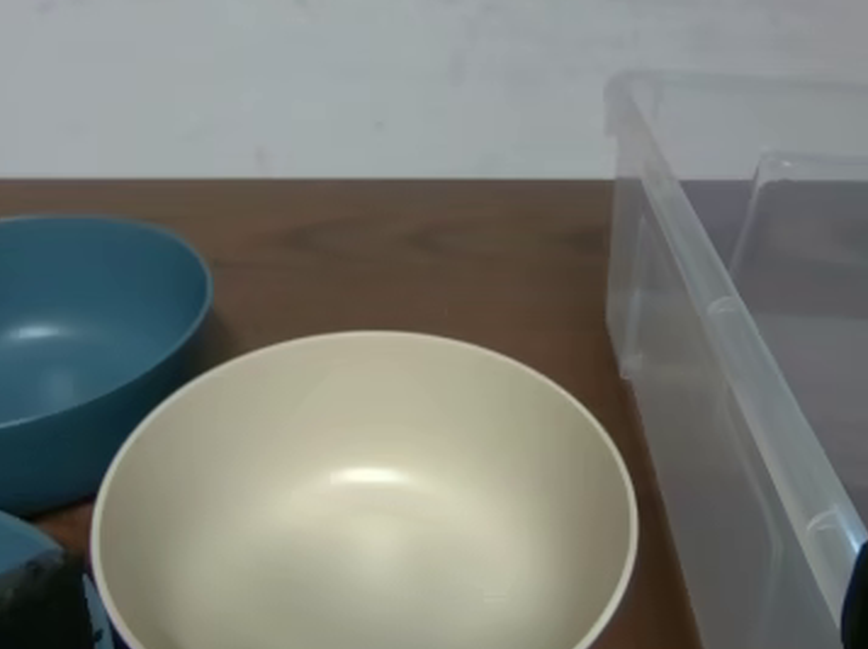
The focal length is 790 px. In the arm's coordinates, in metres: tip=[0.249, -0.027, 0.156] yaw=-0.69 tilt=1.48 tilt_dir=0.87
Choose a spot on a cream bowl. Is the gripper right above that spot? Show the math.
Cream bowl: at (363, 526)
Going straight down, the gripper lands: below the picture
Offset right in the picture ≈ -0.024 m
Offset up in the picture ≈ 0.163 m
Picture right, in the arm's axes = (cos(yaw), sin(yaw)) = (cos(-0.69), sin(-0.69)) = (0.771, -0.637)
Picture up, in the arm's axes = (-sin(yaw), cos(yaw)) = (0.637, 0.771)
Move = offset right × picture right + offset up × picture up = -0.024 × (0.771, -0.637) + 0.163 × (0.637, 0.771) = (0.085, 0.141) m
New position = tip + move = (0.249, -0.027) + (0.085, 0.141) = (0.334, 0.114) m
Length of the move = √(0.085² + 0.141²) = 0.165 m
Lined up (within 0.02 m)? 0.165 ≥ 0.02, so no
